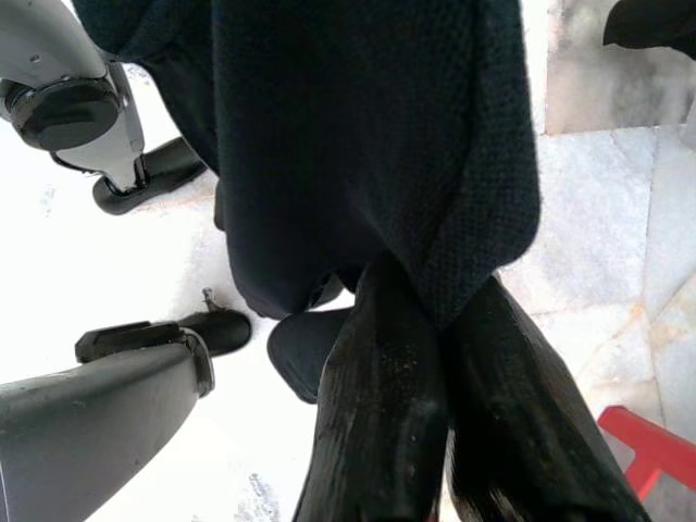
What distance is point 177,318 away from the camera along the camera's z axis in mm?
672

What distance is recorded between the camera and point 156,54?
143 millimetres

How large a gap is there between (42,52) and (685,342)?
98.8 cm

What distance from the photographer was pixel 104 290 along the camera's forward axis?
0.662 m

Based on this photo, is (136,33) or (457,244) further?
(136,33)

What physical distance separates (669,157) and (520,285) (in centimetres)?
37.0

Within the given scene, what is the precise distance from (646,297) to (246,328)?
697 millimetres

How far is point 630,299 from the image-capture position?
2.543ft

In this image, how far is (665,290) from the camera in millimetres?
782

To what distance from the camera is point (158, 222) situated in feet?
2.199

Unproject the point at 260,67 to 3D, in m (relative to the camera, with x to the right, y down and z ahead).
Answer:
(-0.018, -0.038, 0.089)

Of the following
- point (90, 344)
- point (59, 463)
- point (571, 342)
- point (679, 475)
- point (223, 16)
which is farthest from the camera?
point (571, 342)

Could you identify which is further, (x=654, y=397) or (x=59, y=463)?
(x=654, y=397)

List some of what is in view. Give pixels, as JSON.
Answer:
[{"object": "cloth", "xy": [359, 140]}]

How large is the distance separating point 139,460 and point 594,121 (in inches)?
33.64

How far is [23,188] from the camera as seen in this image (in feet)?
2.137

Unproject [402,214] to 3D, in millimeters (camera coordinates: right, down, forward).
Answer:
(8, -6, 67)

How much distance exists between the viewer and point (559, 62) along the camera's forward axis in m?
0.782
